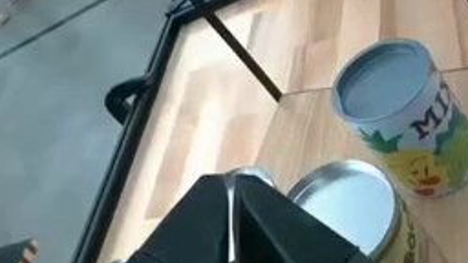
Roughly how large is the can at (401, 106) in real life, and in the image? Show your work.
Actual span: about 10.7 cm
Edges: (359, 53), (464, 184)
Span in pixels = sqrt((464 - 359)^2 + (184 - 53)^2) = 168 px
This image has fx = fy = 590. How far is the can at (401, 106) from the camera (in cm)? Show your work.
Depth = focal length * actual span / span in pixels = 590 * 10.7 / 168 = 37.6 cm
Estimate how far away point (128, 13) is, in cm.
352.3
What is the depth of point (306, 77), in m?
0.629
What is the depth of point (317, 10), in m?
0.694
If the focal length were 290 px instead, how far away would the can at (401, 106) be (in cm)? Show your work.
Depth = focal length * actual span / span in pixels = 290 * 10.7 / 168 = 18.5 cm
